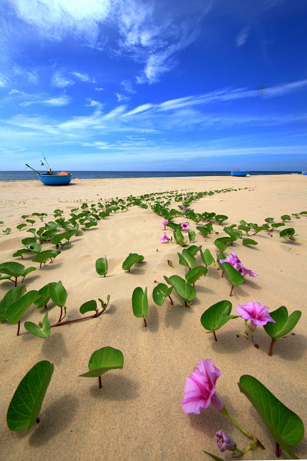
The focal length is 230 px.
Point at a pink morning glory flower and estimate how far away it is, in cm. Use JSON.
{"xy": [201, 388], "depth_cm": 19.1}
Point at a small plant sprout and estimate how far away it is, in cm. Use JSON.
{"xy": [29, 397], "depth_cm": 18.6}
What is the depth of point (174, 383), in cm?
21.9
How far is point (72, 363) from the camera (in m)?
0.24
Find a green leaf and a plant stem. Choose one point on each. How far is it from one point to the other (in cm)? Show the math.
Green leaf: at (273, 414), depth ≈ 17.3 cm
Plant stem: at (243, 431), depth ≈ 17.8 cm
Offset across the image ≈ 2.7 cm
Depth offset = 17.8 - 17.3 = 0.5 cm
Distance = √(offset across the image² + depth offset²) = √(2.7² + 0.5²) = 2.7 cm
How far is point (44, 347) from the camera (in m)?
0.26
